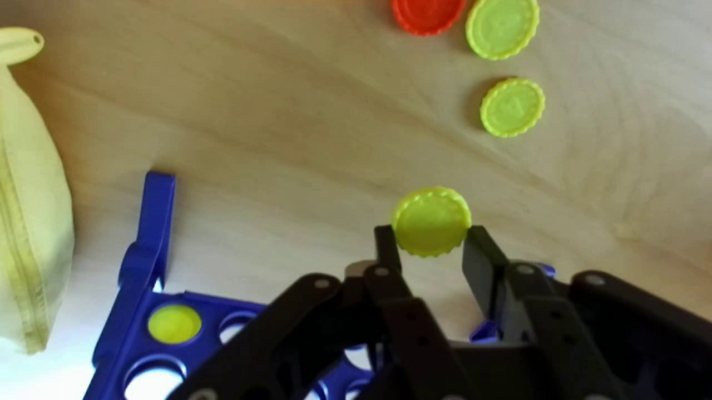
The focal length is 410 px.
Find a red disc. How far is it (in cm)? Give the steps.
Pixel: (426, 17)
Opposite edges: (395, 17), (458, 17)
Size in the image = 458 - 395 = 63 px
Physical size ≈ 2.8 cm
Distance = focal length × physical size / size in the image = 410 × 2.8 / 63 = 18.2 cm
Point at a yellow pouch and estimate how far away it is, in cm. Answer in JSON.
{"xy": [35, 200], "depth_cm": 20.3}
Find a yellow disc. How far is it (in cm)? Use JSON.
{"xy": [431, 223], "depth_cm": 16.4}
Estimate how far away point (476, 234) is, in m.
0.156
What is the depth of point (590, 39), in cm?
19.6
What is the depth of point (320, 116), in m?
0.215
